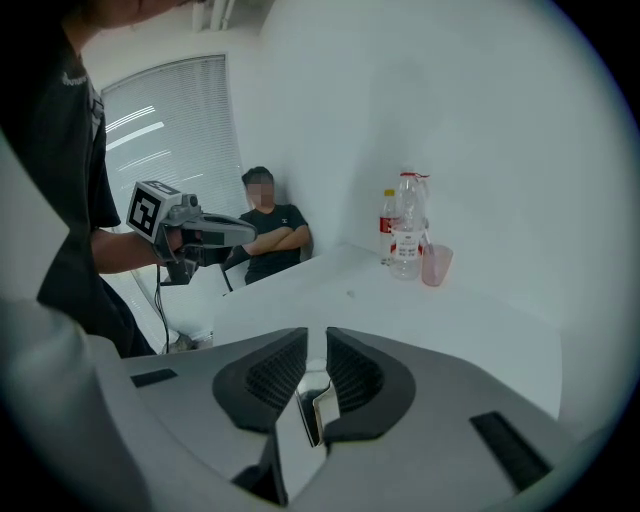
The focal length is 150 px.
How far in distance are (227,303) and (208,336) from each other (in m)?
1.263

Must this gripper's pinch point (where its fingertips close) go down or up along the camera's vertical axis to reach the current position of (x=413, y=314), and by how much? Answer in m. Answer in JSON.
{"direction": "down", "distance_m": 0.083}

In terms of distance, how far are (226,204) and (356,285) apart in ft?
3.724

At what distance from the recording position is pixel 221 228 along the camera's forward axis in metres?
0.184

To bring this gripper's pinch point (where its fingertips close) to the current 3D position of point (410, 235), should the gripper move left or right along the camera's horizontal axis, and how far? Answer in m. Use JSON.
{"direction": "right", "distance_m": 0.231}

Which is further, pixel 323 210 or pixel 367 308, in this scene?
pixel 323 210

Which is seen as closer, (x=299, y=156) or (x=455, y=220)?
(x=455, y=220)

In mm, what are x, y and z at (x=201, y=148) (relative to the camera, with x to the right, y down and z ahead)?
(-862, -776, 803)

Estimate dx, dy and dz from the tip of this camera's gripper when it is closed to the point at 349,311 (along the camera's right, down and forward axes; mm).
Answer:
(79, 83, 236)

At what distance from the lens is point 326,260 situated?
0.586 m

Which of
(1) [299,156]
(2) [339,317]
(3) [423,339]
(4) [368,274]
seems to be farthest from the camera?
(1) [299,156]

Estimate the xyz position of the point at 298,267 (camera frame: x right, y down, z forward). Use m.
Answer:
(-0.079, 0.050, 0.571)

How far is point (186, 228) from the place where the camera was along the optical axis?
16.4 centimetres

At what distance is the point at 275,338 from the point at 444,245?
0.447 m

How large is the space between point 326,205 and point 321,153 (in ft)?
0.811

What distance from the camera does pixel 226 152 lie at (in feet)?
2.960

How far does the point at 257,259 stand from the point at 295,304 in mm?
629

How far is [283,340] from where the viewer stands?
0.283 feet

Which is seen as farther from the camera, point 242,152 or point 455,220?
point 242,152

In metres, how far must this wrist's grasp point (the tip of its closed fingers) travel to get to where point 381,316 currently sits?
0.266

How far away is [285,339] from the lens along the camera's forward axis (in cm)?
8.8

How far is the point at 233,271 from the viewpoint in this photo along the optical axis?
1.105 m

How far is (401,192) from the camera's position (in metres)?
0.374

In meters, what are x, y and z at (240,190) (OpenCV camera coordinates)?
(-0.612, -0.497, 1.048)

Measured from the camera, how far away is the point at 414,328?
0.264 metres

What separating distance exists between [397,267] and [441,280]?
0.420 feet

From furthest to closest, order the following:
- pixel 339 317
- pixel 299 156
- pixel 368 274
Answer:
pixel 299 156 > pixel 368 274 > pixel 339 317
